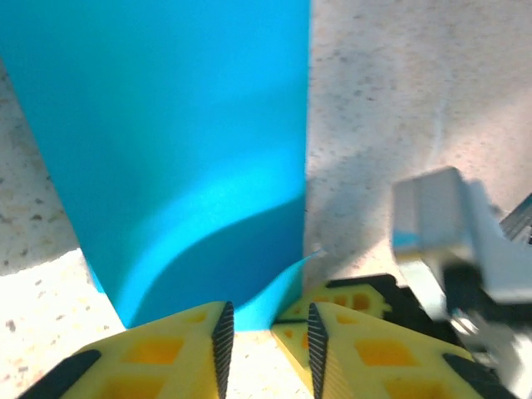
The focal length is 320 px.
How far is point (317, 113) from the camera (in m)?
0.151
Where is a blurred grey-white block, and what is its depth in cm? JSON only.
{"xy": [440, 237], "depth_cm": 9.7}
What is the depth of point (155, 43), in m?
0.097
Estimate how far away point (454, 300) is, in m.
0.096
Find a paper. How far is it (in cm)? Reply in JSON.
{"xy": [183, 125], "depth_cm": 11.1}
